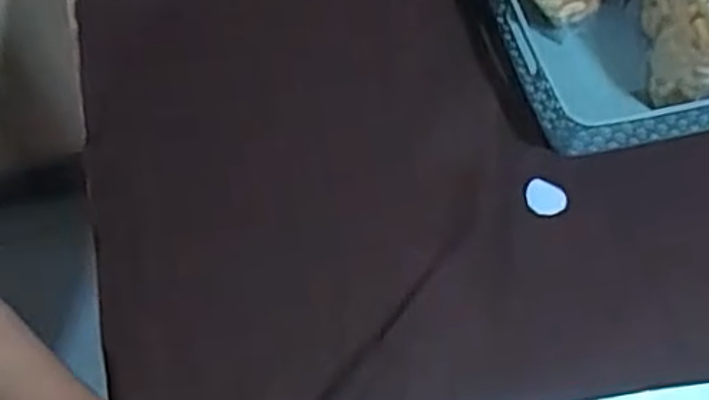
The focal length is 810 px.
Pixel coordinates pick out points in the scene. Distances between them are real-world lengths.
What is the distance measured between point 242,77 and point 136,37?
114mm

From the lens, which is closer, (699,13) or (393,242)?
(699,13)

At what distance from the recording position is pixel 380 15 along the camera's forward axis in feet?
2.597

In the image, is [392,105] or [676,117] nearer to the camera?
[676,117]

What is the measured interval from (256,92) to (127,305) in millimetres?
271

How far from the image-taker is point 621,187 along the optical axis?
868 mm

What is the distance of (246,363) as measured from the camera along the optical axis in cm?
86.9

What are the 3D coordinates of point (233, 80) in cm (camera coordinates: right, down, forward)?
(-12.5, -12.3, 82.4)

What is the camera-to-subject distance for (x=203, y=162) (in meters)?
0.856

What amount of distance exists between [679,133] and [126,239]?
0.562 meters

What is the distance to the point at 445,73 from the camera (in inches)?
31.51

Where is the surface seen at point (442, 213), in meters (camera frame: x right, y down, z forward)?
(0.090, 0.014, 0.850)

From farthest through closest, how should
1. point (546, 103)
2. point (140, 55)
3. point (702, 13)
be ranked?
point (140, 55) → point (546, 103) → point (702, 13)

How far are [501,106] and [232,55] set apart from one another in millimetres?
274

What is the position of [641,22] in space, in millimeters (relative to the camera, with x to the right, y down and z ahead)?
(268, -168, 772)

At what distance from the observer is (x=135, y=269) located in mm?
871

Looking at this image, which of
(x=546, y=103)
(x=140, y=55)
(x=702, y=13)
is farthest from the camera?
(x=140, y=55)

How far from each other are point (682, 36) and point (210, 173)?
1.553 ft

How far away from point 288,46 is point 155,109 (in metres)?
0.156

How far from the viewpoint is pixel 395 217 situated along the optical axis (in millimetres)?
860

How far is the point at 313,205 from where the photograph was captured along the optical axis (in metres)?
0.867

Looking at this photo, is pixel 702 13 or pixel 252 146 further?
pixel 252 146

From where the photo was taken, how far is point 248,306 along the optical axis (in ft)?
2.888
